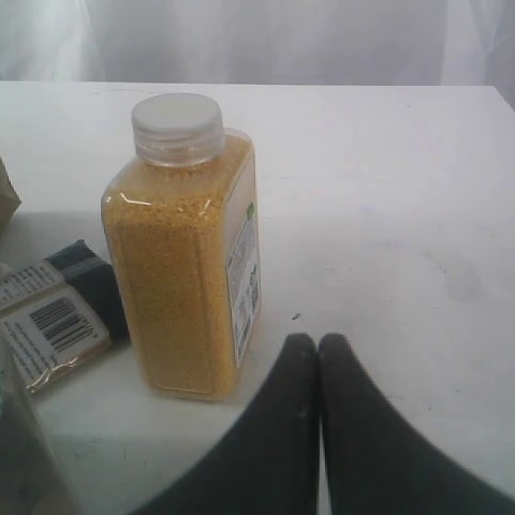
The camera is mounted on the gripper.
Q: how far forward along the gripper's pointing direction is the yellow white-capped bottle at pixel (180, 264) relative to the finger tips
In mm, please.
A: 123 millimeters
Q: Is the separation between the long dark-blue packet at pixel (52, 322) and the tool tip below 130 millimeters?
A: No
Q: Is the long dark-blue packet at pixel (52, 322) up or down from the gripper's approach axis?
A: Down
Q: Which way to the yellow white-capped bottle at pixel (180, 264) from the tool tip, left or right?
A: Left
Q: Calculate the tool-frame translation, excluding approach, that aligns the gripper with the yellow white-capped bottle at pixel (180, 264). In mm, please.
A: 58 millimeters left, then 24 millimeters down
